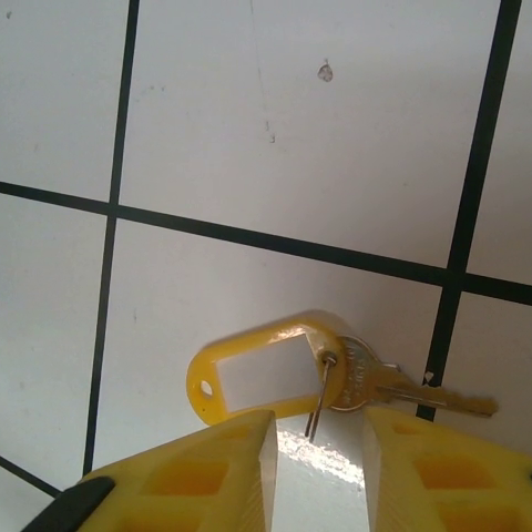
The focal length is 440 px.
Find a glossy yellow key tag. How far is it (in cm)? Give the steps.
Position in the image: (264, 371)
Endpoints: (258, 327), (280, 417)
Span in the image = √((280 − 258)² + (417 − 327)²) = 93 px
Actual span ≈ 2.4 cm
Distance = focal length × actual span / span in the image = 440 × 2.4 / 93 = 11.4 cm
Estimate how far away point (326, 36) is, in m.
0.101
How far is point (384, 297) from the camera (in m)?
0.100
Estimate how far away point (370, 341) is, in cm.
10.1
